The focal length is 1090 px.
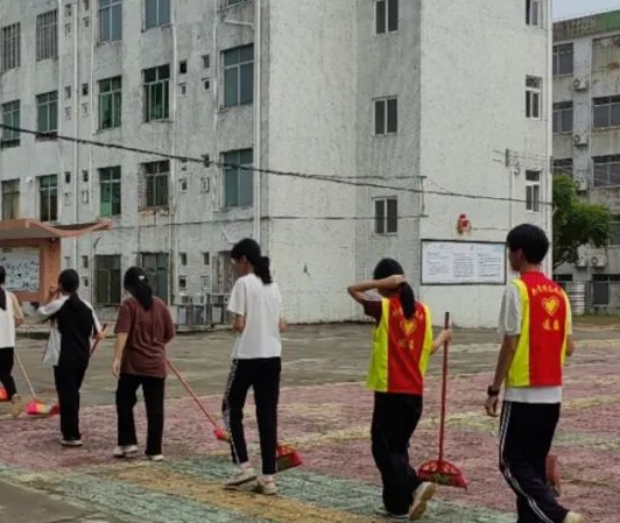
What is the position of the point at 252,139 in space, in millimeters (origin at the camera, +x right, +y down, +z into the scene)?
(-1830, -3871, 34575)

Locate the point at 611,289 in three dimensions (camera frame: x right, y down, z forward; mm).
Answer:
(13741, 1284, 49592)

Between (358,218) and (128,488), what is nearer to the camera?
(128,488)

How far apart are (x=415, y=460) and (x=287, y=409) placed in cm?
372

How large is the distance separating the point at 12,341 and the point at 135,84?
28265mm

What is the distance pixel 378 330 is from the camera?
22.1 feet

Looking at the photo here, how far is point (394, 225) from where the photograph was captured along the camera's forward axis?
1382 inches

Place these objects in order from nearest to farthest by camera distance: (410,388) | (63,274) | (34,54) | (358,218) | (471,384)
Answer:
(410,388) → (63,274) → (471,384) → (358,218) → (34,54)

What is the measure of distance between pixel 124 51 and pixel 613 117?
22823 mm

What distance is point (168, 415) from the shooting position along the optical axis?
11.8 meters

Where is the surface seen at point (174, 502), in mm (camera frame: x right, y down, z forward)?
(-898, 1596, 7137)

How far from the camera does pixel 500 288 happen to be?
3532 centimetres

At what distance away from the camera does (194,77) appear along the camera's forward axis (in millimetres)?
36706

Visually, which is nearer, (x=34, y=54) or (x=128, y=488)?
(x=128, y=488)

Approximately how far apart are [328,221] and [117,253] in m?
8.87

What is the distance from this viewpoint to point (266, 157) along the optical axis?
111ft

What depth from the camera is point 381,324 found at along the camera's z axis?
6758 mm

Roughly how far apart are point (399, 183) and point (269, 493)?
2769 centimetres

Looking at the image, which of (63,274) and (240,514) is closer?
(240,514)

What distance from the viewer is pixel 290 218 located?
3450 cm

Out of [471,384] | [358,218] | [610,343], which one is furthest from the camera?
[358,218]

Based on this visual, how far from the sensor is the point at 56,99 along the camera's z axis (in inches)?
1682

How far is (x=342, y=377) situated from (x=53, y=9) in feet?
100
